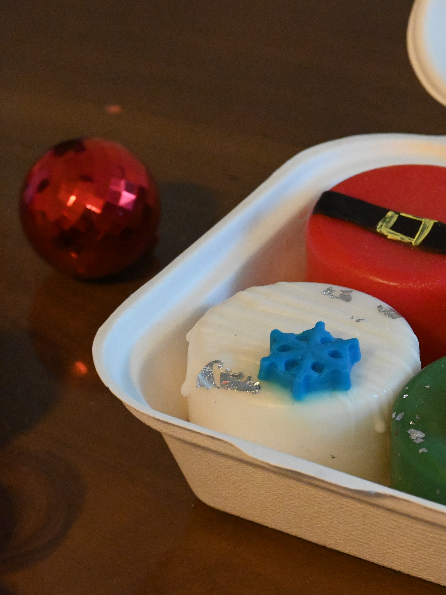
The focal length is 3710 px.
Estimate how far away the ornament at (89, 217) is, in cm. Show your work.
Edges: (19, 210), (160, 210)
Actual span ≈ 4.0 cm
Span in pixels = 160 - 19 = 141 px
Distance = focal length * actual span / span in pixels = 3710 * 4.0 / 141 = 105.2 cm
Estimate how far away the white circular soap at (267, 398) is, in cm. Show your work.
Edges: (190, 331), (397, 396)
Actual span ≈ 5.7 cm
Span in pixels = sqrt((397 - 190)^2 + (396 - 331)^2) = 217 px
Distance = focal length * actual span / span in pixels = 3710 * 5.7 / 217 = 97.5 cm
